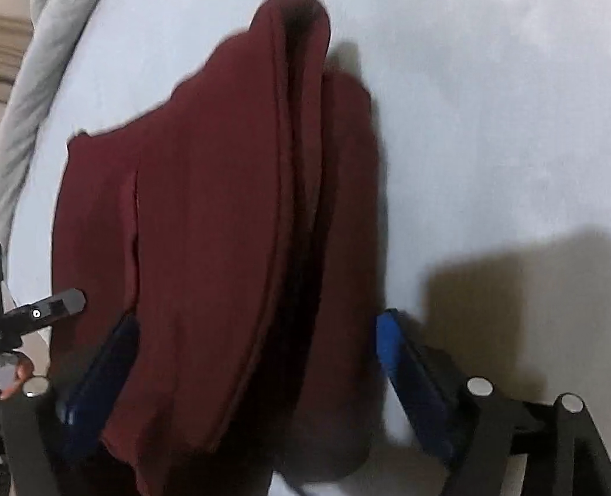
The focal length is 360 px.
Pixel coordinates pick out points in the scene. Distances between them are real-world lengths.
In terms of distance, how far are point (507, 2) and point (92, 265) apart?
0.304 metres

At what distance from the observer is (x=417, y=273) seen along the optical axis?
14.9cm

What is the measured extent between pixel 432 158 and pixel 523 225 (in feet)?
0.161

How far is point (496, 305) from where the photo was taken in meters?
0.126

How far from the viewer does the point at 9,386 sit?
21.1 cm

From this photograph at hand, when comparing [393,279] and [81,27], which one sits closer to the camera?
[393,279]

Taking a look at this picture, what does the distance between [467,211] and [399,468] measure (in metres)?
0.118

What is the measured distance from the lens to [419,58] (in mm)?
148

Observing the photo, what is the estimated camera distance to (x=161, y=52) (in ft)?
1.043

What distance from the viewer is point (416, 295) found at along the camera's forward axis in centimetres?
14.8

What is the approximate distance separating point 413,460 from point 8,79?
1.625 metres

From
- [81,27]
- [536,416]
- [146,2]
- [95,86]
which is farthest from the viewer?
[81,27]

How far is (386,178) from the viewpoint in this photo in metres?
0.160

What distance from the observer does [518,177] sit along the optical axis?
0.123 m

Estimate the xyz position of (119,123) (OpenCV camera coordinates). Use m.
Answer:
(-0.215, -0.145, 0.364)

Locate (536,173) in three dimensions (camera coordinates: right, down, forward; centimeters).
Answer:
(9.1, -2.6, 11.7)

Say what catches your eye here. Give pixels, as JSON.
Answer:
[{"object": "pants", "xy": [210, 249]}]

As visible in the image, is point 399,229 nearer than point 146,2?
Yes
